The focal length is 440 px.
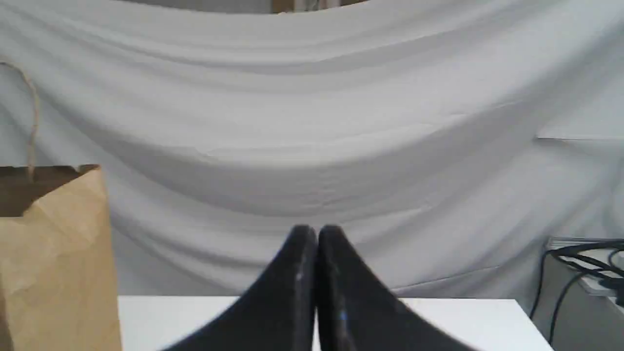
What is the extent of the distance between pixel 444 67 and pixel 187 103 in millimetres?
646

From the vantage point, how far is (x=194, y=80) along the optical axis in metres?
1.127

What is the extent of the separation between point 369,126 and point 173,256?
658 mm

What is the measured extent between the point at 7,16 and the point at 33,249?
43.77 inches

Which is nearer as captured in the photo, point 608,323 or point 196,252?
point 608,323

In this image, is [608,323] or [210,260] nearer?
[608,323]

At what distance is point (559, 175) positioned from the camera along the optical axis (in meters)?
1.165

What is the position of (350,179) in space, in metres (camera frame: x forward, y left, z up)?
(1.176, -0.089, -0.078)

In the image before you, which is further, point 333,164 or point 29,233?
point 333,164

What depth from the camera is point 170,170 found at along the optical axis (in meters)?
1.191

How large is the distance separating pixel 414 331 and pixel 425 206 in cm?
117.6

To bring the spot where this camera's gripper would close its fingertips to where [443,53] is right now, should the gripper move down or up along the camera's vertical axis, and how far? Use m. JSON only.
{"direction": "up", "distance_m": 0.257}

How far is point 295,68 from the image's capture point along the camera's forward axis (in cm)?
109.9

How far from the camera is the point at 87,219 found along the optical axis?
0.342 meters

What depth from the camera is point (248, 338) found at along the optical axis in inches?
2.49

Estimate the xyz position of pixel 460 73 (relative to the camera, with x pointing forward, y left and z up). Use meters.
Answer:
(1.050, -0.340, 0.180)

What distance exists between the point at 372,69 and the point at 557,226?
0.666 metres

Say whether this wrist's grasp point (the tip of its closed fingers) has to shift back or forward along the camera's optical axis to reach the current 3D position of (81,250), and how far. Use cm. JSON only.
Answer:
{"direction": "forward", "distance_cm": 20.2}

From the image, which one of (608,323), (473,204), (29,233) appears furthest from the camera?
(473,204)

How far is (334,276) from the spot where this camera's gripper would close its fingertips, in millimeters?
32

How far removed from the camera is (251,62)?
3.611 feet

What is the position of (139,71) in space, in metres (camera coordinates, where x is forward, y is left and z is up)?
(1.136, 0.451, 0.201)

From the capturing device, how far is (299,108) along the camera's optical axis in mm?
1126

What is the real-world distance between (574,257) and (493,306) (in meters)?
0.646

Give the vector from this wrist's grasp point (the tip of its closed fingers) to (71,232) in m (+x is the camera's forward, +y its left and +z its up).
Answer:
(0.197, 0.174, -0.029)

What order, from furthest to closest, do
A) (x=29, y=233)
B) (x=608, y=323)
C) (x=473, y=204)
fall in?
(x=473, y=204) → (x=608, y=323) → (x=29, y=233)

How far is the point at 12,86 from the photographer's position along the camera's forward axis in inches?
45.04
